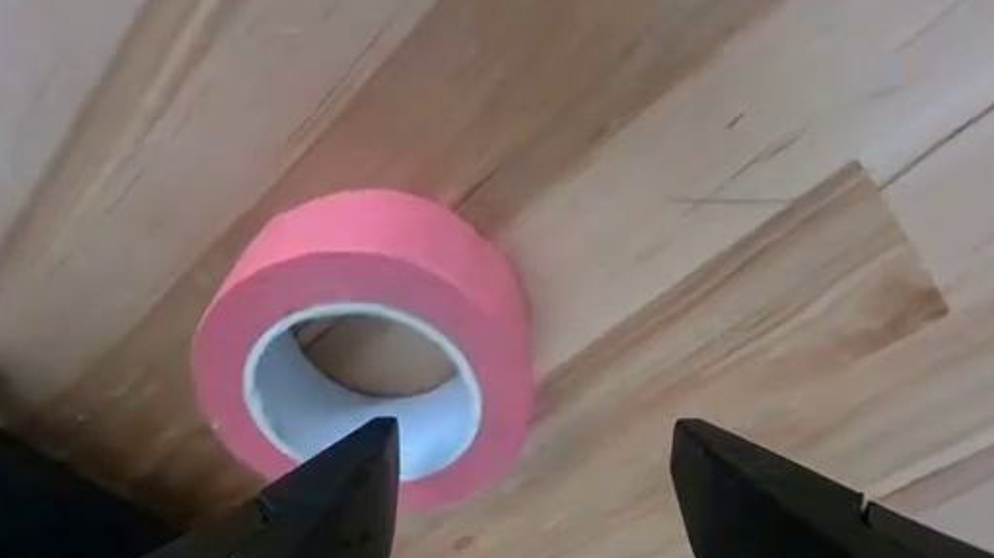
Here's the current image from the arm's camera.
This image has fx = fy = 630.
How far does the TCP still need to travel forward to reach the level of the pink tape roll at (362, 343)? approximately 0.032 m
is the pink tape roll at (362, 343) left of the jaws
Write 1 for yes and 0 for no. 1
